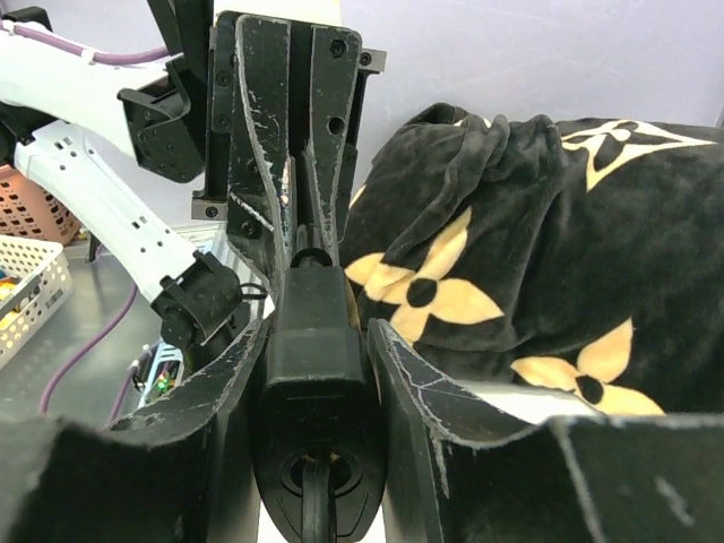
[INFO] the spot at (592, 359)-the spot at (330, 487) closer to camera: spot at (330, 487)
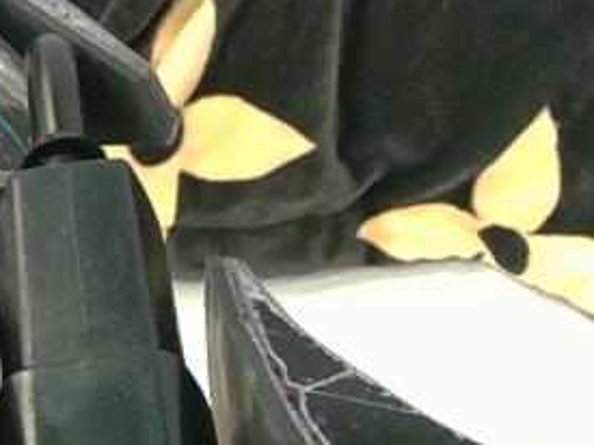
[INFO] the spot at (83, 238)-the spot at (376, 184) closer to camera: spot at (83, 238)
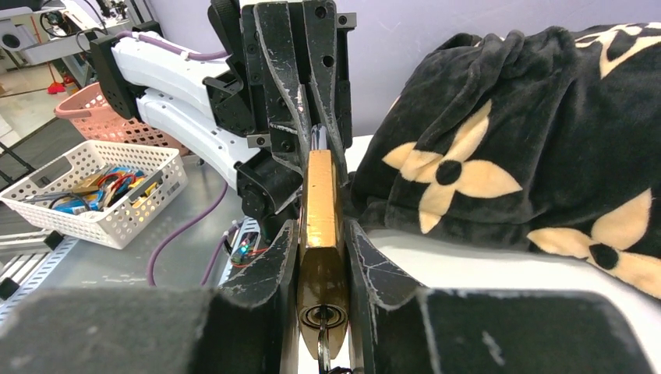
[INFO] the spot at (238, 159)-the spot at (566, 162) closer to camera: spot at (566, 162)
